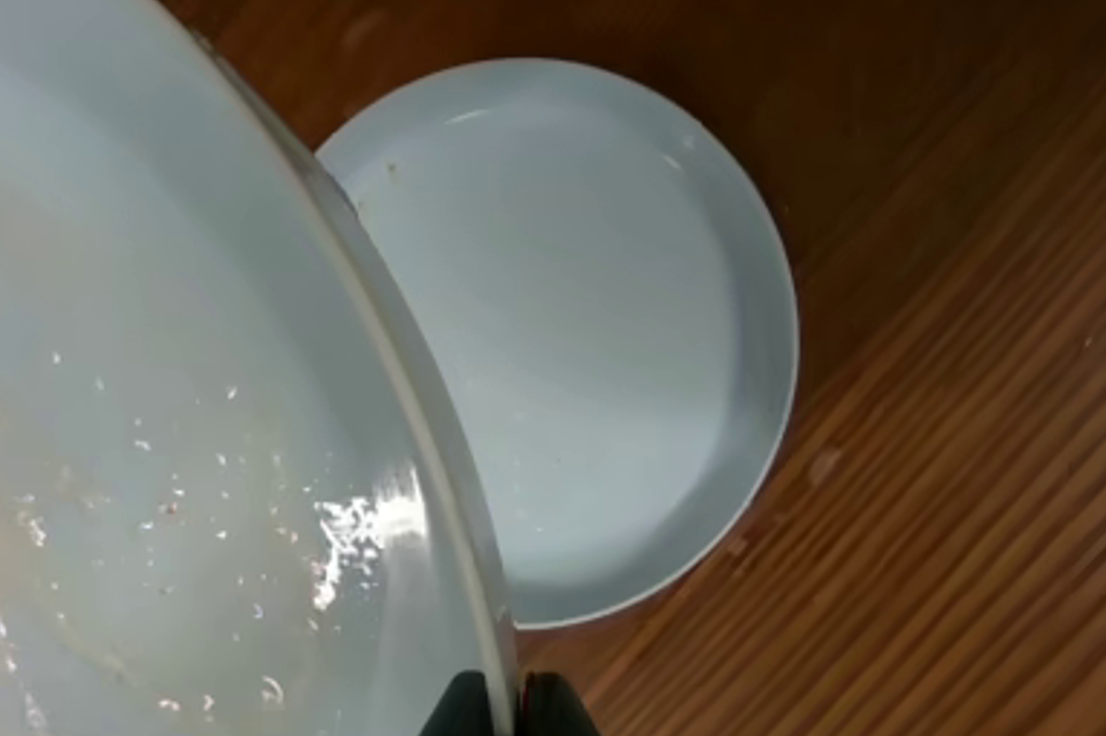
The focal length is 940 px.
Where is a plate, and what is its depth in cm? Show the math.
Location: (558, 203)
Opposite edges: (491, 62), (701, 557)
Apparent size = √((701 - 491)² + (557 - 62)²) = 538 px
Actual size ≈ 17.7 cm
Distance = focal length · actual size / apparent size = 940 · 17.7 / 538 = 30.9 cm
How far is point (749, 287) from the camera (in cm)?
30.2
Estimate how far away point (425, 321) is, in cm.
32.8
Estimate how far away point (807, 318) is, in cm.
30.0
